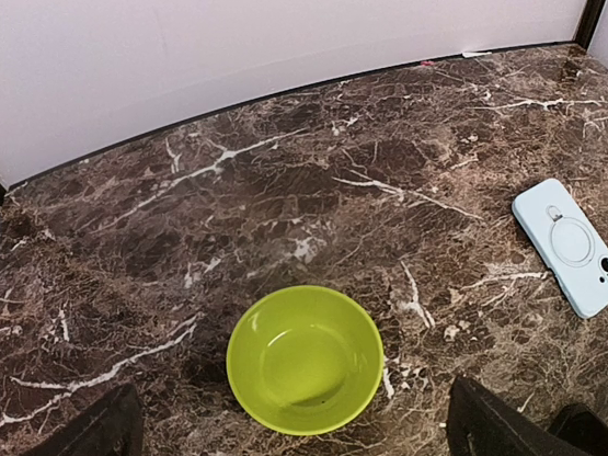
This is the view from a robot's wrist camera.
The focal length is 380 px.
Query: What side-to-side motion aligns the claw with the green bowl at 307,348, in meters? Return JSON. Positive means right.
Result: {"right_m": 0.013}
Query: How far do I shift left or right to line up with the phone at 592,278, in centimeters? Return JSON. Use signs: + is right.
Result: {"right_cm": 30.1}
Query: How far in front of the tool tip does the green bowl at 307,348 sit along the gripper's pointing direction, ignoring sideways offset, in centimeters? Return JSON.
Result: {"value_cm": 16.0}
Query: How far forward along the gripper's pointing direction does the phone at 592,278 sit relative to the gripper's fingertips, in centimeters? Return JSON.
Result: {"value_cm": 17.2}
